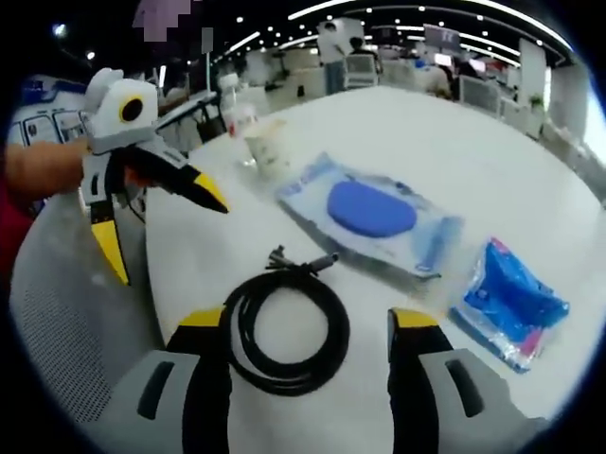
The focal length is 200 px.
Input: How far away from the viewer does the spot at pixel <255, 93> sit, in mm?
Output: 1691 mm
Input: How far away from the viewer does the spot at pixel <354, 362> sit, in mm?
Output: 120 mm
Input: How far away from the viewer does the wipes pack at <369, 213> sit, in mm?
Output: 206 mm
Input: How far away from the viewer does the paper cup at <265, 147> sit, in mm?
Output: 262 mm
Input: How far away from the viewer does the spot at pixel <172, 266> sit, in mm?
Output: 212 mm
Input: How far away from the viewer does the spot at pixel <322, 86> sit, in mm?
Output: 3450 mm
